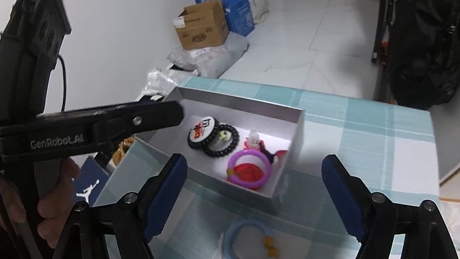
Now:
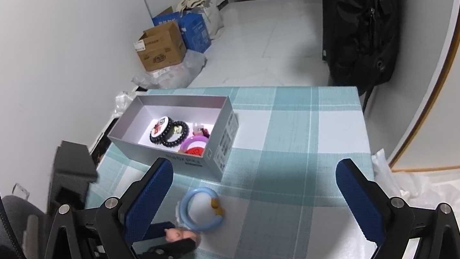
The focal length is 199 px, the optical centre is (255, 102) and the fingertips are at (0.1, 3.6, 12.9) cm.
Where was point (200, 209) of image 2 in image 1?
[250, 246]
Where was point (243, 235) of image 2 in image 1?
out of view
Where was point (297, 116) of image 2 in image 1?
[371, 140]
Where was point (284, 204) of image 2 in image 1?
[350, 249]
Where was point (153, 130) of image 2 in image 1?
[193, 131]
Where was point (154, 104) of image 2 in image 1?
[197, 100]
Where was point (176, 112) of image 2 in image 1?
[224, 114]
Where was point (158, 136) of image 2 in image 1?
[199, 142]
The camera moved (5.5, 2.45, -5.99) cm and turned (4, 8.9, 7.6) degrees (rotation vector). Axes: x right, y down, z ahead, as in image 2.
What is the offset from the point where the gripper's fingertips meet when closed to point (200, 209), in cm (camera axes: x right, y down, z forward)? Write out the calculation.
In image 1: (250, 246)
Lens distortion: too large to triangulate
Depth by eye ~ 20.8 cm
Right of the camera ~ -6.6 cm
Down from the camera ~ 12.9 cm
From the fingertips = (right, down, depth) - fingertips = (-6.6, 12.9, 20.8) - (0.1, 3.6, 12.9) = (-6.7, 9.3, 7.9) cm
Would the fingertips close on that exact spot? no
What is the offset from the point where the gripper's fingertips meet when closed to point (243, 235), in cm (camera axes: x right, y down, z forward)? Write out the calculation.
In image 1: out of view, so can't triangulate
Depth by eye ~ 17.8 cm
Right of the camera ~ -1.2 cm
Down from the camera ~ 14.4 cm
From the fingertips = (right, down, depth) - fingertips = (-1.2, 14.4, 17.8) - (0.1, 3.6, 12.9) = (-1.3, 10.8, 4.9) cm
Would the fingertips close on that exact spot? no
